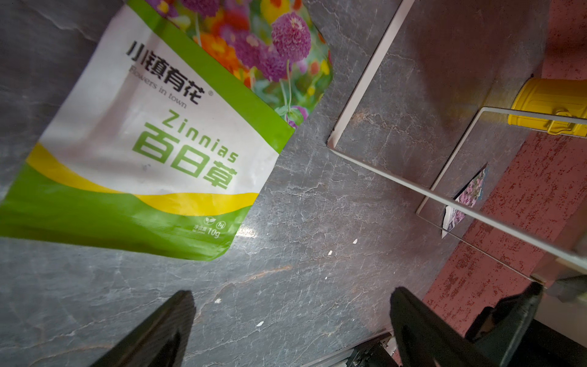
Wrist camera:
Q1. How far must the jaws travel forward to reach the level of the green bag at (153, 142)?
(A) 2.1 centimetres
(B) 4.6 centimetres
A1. B

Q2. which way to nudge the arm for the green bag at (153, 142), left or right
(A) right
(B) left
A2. B

